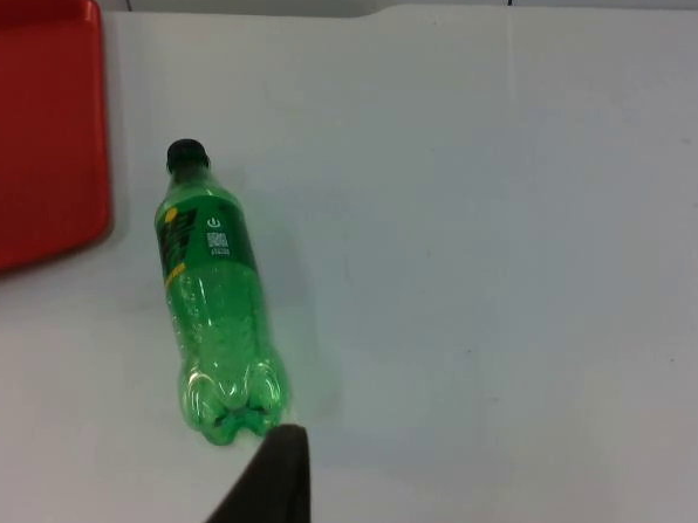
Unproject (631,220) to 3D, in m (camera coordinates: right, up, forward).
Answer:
(0.210, 0.030, 0.537)

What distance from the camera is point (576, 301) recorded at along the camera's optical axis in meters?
0.490

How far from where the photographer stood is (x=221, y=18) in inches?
28.53

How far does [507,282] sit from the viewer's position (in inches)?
19.74

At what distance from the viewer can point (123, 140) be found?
60.6 cm

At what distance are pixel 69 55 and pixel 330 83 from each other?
0.829ft

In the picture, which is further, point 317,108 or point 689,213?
point 317,108

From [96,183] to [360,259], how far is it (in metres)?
0.222

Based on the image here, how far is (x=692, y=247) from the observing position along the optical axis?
52.0cm

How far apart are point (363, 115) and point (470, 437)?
1.020 feet

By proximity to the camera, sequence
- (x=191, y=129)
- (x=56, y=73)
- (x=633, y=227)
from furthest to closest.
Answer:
(x=56, y=73)
(x=191, y=129)
(x=633, y=227)

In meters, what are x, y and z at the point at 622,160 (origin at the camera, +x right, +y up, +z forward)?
(0.218, 0.080, 0.580)

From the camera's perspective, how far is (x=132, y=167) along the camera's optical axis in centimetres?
58.4

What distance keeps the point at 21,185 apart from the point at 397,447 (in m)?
0.367

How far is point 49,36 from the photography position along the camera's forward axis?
0.706 metres

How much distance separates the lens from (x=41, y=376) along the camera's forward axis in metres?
0.458

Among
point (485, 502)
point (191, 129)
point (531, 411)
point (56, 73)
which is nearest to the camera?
point (485, 502)

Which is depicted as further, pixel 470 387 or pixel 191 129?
pixel 191 129

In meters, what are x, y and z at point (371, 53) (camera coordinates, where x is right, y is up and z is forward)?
(0.021, 0.197, 0.682)

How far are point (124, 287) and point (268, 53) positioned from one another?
29.4 centimetres

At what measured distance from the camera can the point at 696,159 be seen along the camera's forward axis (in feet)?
1.901

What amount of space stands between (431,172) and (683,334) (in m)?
0.219

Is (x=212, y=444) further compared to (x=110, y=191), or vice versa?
(x=110, y=191)
